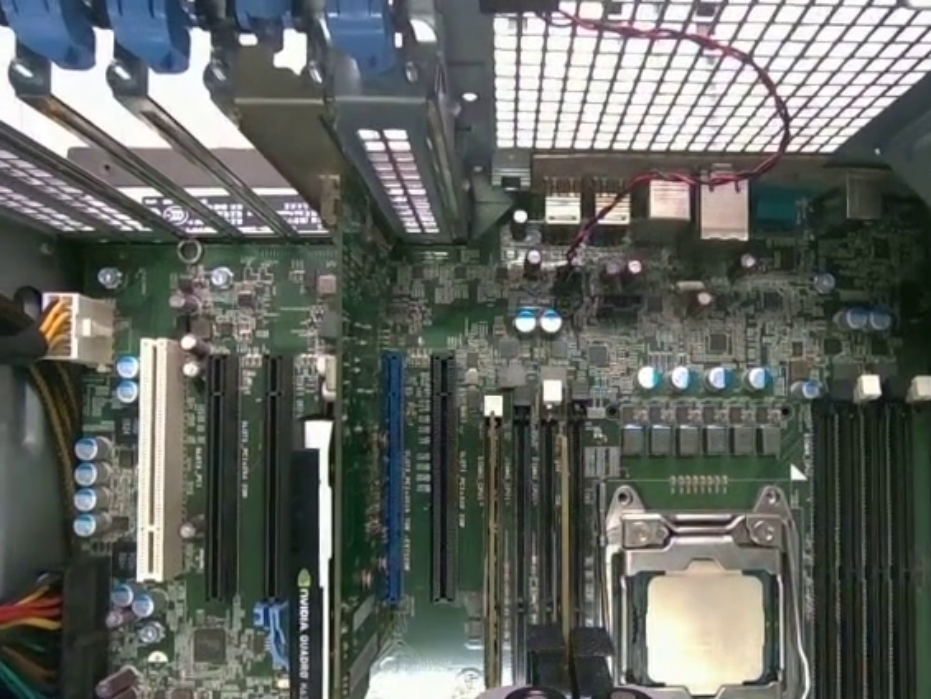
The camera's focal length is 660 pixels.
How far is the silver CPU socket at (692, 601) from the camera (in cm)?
24.7
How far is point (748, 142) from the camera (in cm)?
20.6
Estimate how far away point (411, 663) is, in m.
0.24
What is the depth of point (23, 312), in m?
0.21
